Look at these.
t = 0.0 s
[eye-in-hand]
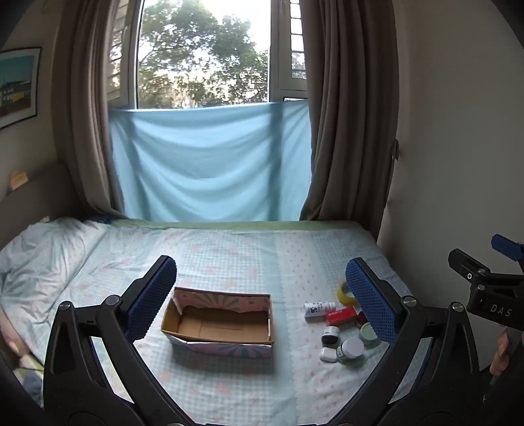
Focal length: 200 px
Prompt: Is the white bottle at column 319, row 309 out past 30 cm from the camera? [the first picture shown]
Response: Yes

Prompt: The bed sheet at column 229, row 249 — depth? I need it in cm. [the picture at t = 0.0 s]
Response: 86.9 cm

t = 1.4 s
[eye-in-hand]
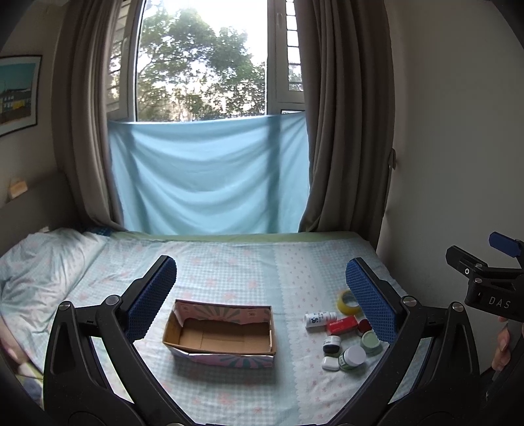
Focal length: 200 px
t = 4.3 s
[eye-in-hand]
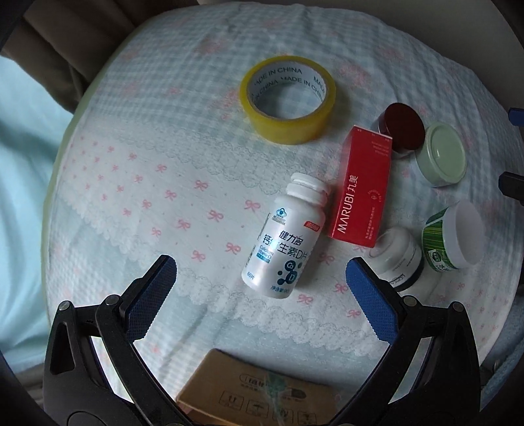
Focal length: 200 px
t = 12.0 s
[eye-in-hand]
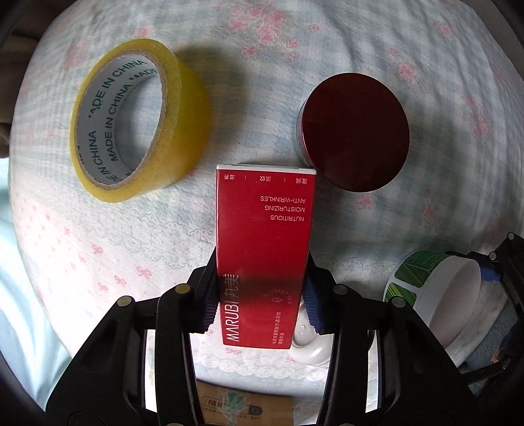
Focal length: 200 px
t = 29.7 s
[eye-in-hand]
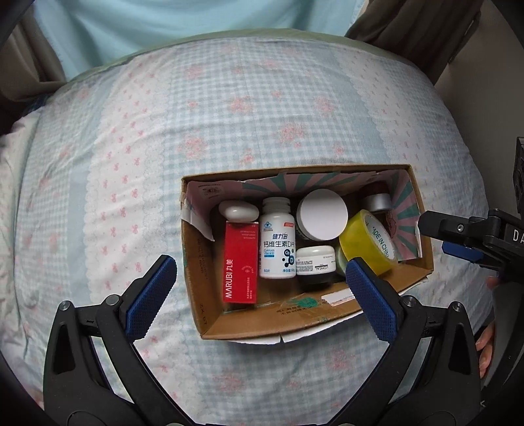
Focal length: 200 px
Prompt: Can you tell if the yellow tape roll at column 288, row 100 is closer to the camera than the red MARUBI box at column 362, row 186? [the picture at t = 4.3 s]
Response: No

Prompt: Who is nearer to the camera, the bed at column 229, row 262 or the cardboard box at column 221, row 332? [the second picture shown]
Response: The cardboard box

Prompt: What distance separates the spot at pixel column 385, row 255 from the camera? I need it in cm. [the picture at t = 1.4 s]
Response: 99.0 cm

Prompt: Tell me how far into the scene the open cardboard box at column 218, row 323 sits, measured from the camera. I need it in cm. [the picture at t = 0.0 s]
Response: 54.4 cm

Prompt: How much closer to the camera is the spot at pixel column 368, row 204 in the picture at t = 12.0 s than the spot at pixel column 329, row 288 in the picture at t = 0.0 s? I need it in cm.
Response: 55.6 cm

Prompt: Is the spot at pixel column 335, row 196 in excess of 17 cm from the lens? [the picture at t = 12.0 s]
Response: No

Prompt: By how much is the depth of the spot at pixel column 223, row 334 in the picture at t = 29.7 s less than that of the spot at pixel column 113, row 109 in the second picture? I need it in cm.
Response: 79.6 cm

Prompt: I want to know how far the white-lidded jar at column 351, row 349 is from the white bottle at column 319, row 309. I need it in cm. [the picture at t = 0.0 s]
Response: 18.2 cm

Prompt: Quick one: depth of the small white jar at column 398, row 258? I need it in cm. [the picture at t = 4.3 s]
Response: 13.7 cm

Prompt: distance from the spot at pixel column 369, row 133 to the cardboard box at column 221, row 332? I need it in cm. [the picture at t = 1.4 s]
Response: 108.6 cm

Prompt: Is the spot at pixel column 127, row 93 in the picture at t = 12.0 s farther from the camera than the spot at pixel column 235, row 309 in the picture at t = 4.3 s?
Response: No

